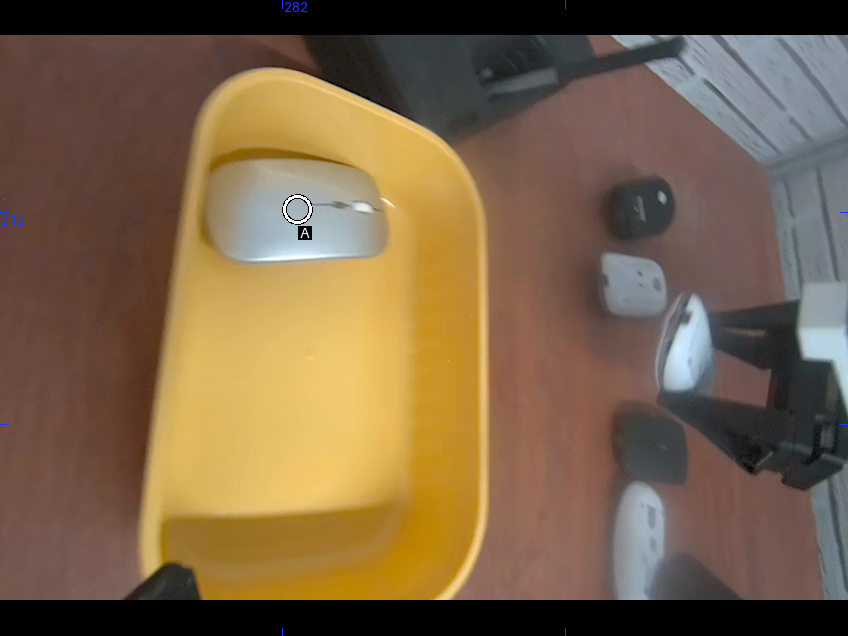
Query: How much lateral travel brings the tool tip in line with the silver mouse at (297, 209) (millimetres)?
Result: Left 74 millimeters.
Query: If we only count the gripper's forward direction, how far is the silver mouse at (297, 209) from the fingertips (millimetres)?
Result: 196 millimeters.
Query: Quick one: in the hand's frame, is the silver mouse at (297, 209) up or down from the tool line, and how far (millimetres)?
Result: Up 9 millimeters.
